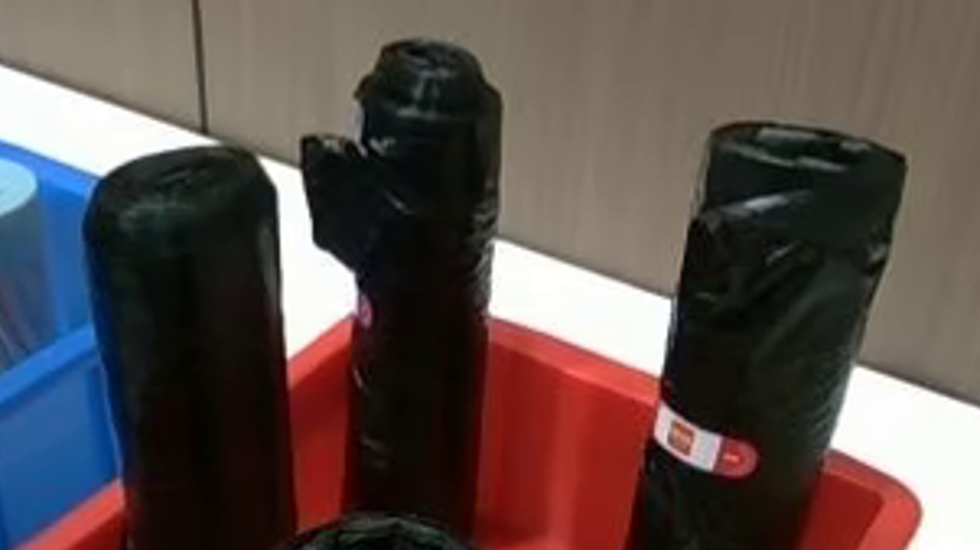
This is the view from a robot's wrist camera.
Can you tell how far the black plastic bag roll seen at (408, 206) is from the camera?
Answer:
Around 336mm.
